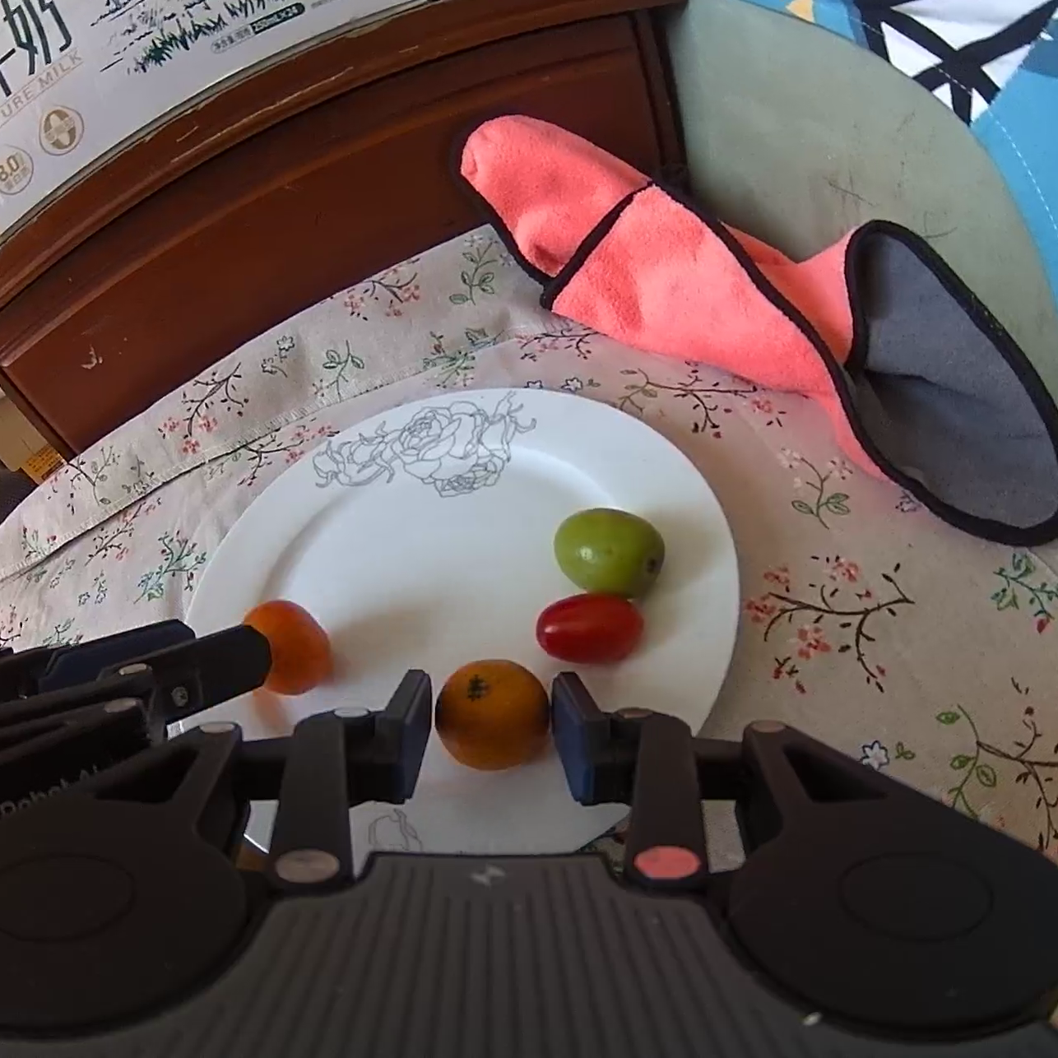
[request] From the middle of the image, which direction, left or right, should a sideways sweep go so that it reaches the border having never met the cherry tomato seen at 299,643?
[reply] right
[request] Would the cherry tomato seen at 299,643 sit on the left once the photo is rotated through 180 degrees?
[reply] no
